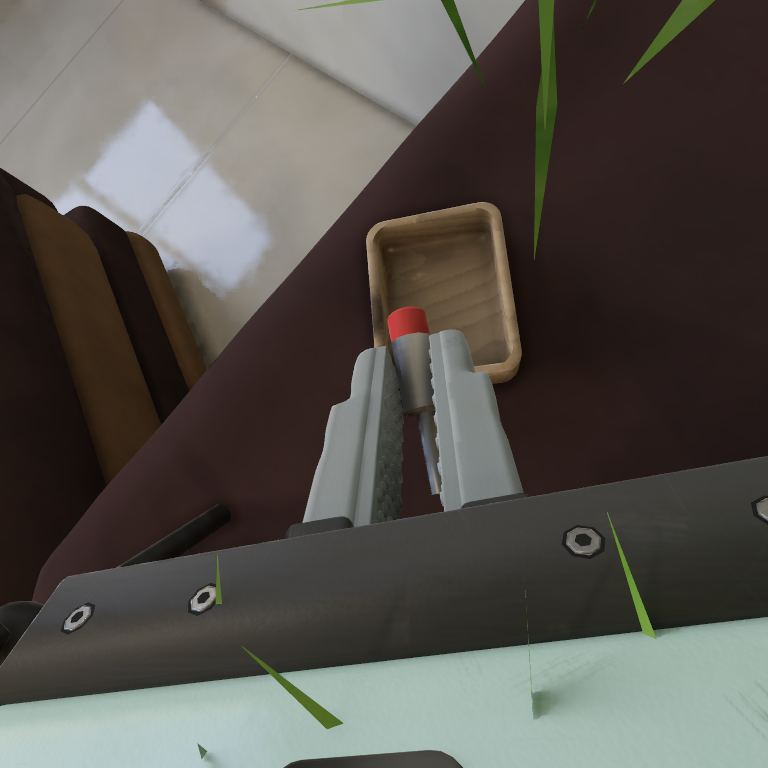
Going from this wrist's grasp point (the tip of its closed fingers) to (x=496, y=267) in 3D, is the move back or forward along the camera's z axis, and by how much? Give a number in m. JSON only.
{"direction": "forward", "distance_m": 0.091}

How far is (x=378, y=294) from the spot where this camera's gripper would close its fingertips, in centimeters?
9.8

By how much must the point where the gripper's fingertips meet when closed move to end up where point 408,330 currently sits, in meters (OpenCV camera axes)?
(-0.002, -0.011, -0.002)

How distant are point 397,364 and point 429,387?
1.4 cm

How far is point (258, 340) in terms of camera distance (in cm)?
27.4

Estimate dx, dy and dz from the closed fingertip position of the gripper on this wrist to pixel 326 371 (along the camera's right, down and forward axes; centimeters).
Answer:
(-4.3, -0.1, 11.5)

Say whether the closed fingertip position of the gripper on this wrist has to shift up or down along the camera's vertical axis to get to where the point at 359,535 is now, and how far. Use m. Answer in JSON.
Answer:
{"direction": "down", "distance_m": 0.027}

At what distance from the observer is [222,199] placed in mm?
1155

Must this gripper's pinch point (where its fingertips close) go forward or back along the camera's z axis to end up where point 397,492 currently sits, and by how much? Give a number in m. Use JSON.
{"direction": "back", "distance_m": 0.041}

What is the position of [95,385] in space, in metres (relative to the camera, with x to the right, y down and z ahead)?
(-0.398, 0.002, 0.650)

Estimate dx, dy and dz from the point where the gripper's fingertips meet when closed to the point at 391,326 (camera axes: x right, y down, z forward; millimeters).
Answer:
(-8, -13, 3)

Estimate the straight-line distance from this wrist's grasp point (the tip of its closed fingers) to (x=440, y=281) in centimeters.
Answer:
12.0

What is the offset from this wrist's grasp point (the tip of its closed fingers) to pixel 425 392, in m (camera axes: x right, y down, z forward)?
(0.002, 0.008, -0.008)

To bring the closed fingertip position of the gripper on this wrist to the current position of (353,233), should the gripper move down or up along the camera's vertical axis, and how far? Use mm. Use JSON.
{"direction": "up", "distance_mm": 82}

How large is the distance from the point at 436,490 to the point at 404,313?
57 mm

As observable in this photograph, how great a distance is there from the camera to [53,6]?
1.448 metres

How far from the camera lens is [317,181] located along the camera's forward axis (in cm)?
110.4

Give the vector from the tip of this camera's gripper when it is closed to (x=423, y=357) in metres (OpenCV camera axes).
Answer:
(0.002, -0.003, -0.004)

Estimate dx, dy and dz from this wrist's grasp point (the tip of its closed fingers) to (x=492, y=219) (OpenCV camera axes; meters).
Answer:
(0.044, -0.077, 0.083)
